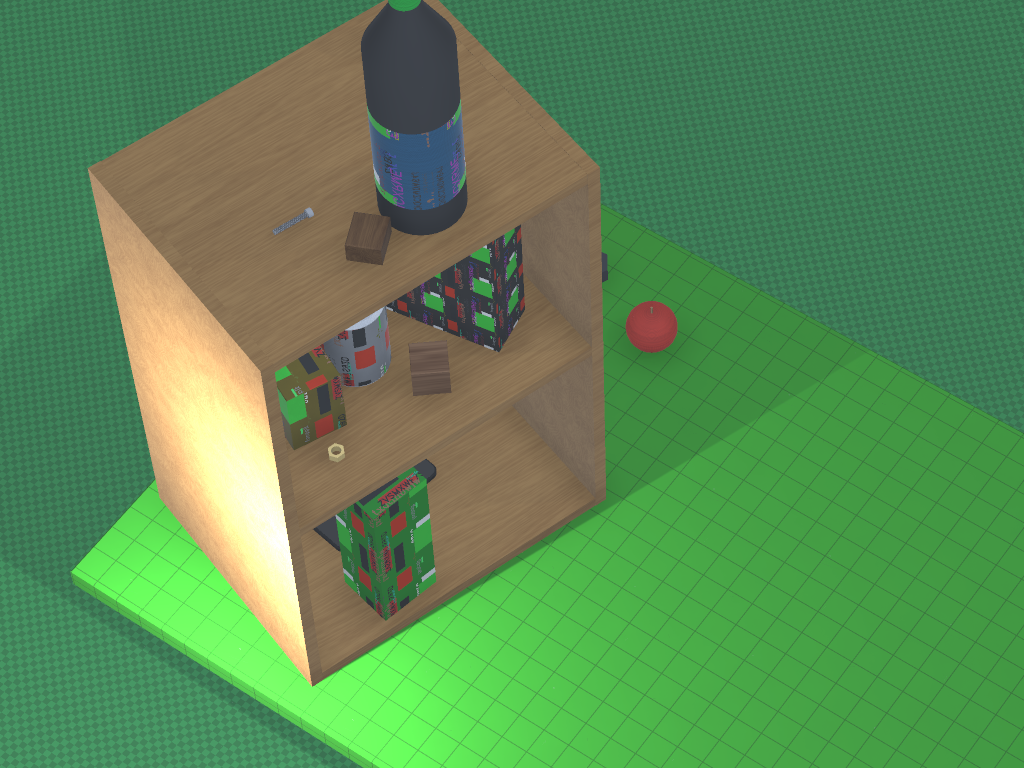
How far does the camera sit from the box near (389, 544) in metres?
3.61 m
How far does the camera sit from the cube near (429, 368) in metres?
3.51 m
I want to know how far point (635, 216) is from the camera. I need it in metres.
4.94 m
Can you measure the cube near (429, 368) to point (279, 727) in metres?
1.11 m
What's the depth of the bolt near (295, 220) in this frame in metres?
3.30 m
